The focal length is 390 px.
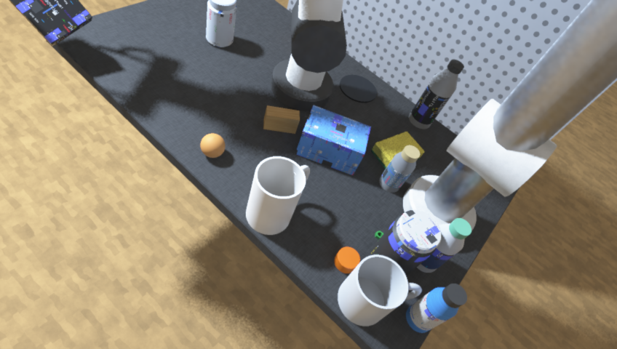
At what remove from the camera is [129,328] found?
119.7 centimetres

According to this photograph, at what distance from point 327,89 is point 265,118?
16.3 centimetres

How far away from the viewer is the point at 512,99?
0.527 meters

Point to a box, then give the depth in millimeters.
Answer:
(333,140), 710 millimeters

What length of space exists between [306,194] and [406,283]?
0.239m

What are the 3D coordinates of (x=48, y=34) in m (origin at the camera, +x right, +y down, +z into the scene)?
(-0.449, -0.242, 0.677)

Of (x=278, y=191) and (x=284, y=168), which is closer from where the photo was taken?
(x=284, y=168)

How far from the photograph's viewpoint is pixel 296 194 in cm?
56.6

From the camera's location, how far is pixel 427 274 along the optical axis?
67.2 cm

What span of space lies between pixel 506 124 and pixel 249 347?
1.049 m

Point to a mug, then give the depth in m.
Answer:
(377, 288), 0.629 m

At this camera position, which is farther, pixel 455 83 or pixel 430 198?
pixel 455 83

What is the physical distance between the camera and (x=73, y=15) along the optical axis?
27.19 inches

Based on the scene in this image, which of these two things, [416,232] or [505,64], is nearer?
[416,232]

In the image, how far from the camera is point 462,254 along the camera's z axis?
71.4 centimetres

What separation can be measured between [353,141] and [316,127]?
0.235 ft

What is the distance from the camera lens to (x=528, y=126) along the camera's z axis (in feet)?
1.688

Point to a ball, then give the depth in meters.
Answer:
(212, 145), 0.673 meters

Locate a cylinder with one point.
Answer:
[347, 259]

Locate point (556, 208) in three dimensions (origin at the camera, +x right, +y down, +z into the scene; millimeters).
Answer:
(1257, 171, 1983)

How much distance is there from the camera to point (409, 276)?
661mm
